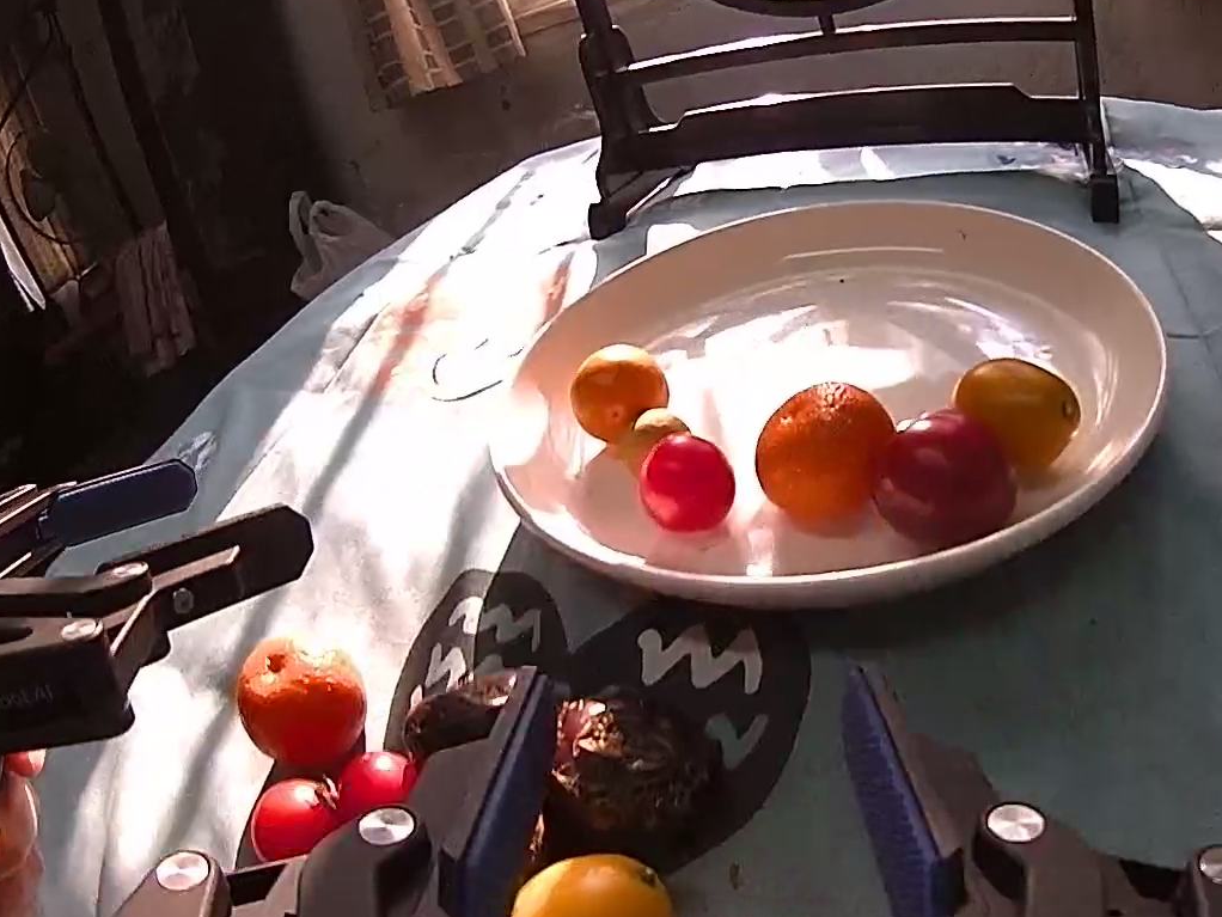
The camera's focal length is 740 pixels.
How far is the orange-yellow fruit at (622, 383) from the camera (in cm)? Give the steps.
Real size ≈ 3.6 cm
Endpoints: (576, 418), (654, 361)
Size in pixels = √((654 − 576)² + (418 − 361)²) = 97 px
Depth = focal length × real size ÷ size in pixels = 740 × 3.6 ÷ 97 = 27.5 cm
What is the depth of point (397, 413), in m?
0.37
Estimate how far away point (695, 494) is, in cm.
22.7
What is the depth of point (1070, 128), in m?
0.39
